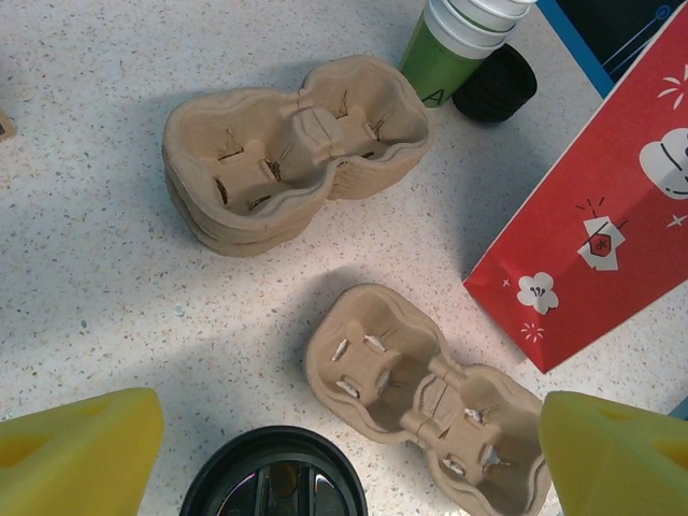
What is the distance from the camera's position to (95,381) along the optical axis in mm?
284

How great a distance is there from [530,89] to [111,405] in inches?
20.62

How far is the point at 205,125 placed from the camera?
0.286m

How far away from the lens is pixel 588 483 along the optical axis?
0.247 feet

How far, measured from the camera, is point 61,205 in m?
0.319

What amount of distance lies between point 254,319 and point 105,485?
26.1 centimetres

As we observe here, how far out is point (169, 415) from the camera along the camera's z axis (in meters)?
0.290

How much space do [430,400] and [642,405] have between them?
271 mm

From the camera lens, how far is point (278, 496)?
190 millimetres

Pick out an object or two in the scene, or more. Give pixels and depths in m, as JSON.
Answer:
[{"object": "loose black lid", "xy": [495, 81], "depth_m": 0.462}]

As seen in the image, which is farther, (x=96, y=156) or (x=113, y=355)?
(x=96, y=156)

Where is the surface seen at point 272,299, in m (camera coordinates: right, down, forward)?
(-0.059, 0.034, 0.345)

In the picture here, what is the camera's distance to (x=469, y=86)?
46.7 cm

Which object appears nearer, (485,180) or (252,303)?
(252,303)

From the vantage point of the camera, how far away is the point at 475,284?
1.293 ft

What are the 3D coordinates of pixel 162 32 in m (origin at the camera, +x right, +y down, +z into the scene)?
(-0.178, -0.221, 0.408)

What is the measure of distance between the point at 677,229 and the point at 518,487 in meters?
0.214

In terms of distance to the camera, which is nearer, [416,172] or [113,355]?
[113,355]
